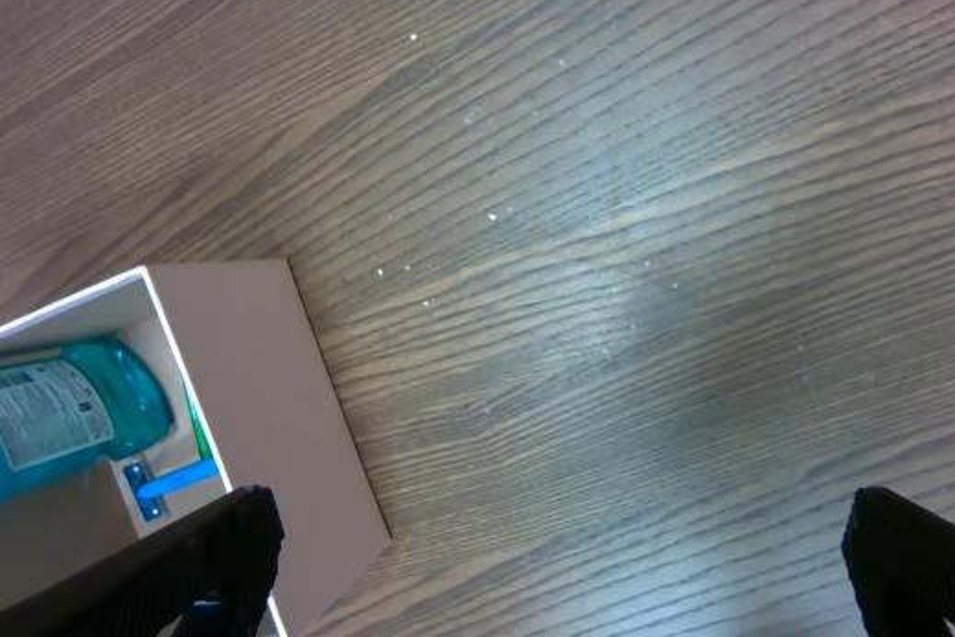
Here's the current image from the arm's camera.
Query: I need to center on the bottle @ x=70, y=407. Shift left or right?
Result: left
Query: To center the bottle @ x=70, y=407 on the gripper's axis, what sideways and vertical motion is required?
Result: left by 275 mm, down by 122 mm
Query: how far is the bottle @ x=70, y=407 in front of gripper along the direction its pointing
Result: 206 mm
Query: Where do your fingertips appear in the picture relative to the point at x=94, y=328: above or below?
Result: below
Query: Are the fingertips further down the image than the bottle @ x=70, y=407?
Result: yes
